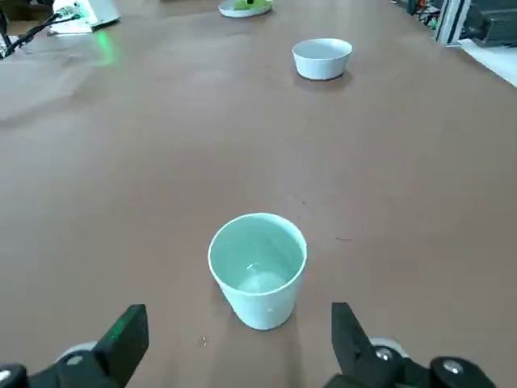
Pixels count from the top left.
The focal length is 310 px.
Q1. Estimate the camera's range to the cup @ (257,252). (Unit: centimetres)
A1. 29.9 centimetres

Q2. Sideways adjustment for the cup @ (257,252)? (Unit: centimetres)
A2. right by 0.6 centimetres

